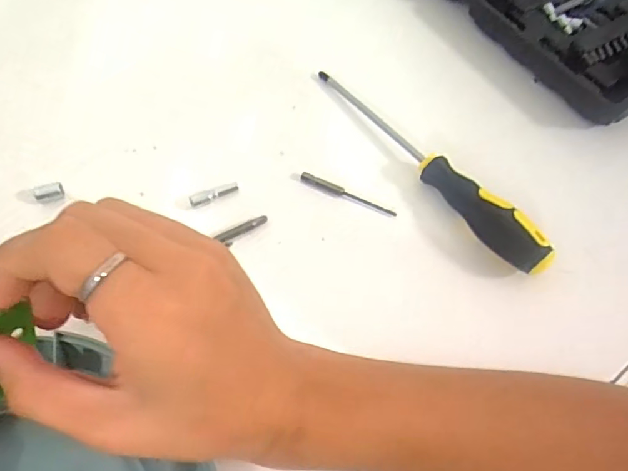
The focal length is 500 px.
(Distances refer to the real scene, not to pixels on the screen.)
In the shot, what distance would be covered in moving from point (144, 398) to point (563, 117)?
14.25 inches

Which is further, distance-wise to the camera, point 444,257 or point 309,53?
point 309,53

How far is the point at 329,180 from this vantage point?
0.362 metres

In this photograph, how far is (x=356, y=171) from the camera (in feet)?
1.205

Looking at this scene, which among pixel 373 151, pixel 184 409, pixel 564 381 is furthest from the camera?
pixel 373 151

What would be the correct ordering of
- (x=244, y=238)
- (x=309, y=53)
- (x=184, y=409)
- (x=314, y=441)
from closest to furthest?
(x=184, y=409), (x=314, y=441), (x=244, y=238), (x=309, y=53)

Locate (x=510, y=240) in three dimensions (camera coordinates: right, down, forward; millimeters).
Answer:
(126, 3, 320)

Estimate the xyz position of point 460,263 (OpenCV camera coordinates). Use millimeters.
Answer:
(99, 19, 335)

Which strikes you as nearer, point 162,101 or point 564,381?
point 564,381

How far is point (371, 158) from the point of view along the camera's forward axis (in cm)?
37.2

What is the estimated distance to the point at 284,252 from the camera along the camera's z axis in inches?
13.31

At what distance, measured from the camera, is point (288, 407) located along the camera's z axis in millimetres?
212

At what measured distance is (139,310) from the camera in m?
0.171

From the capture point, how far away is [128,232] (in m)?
0.183

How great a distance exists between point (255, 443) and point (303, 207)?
18.1cm

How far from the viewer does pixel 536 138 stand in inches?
14.77

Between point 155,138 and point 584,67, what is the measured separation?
13.44 inches

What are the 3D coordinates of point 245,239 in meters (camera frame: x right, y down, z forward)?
(-0.047, 0.003, 0.340)

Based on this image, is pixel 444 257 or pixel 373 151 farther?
pixel 373 151

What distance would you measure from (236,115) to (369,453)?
0.882 ft

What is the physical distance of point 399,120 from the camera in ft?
1.285

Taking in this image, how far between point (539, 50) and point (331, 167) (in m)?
0.208

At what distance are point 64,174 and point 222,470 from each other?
23.4 cm
